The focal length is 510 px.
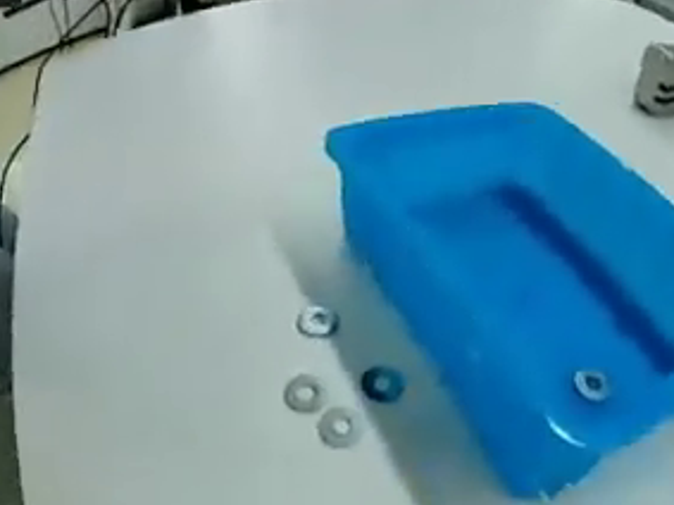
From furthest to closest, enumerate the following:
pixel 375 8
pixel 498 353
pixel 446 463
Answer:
1. pixel 375 8
2. pixel 446 463
3. pixel 498 353

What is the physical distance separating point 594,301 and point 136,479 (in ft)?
0.661

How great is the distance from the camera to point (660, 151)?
32.9cm

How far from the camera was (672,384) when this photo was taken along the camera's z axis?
114mm

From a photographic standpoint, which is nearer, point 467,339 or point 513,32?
point 467,339

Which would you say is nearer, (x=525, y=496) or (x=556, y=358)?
(x=525, y=496)

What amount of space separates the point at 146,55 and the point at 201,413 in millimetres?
472

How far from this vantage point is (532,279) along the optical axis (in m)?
0.214

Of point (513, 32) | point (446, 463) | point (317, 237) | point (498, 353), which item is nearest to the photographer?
point (498, 353)

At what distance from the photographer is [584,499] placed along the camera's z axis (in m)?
0.139

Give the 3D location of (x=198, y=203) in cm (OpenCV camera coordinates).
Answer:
(-7.5, -2.9, 27.1)

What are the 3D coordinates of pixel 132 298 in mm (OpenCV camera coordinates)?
(-94, 18, 217)

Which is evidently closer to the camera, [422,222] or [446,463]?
[446,463]

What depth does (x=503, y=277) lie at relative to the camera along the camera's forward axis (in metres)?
0.216

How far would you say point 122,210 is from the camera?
272mm

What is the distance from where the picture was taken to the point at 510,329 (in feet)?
0.633

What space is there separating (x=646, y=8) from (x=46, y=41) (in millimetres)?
4001

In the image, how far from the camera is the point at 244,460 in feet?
0.514

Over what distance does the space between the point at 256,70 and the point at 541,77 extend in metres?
0.254

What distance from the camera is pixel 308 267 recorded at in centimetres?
22.6

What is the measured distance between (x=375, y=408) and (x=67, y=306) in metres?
0.154

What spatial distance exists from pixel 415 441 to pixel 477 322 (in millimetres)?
51

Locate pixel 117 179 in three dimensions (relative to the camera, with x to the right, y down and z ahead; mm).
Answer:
(-138, -52, 300)
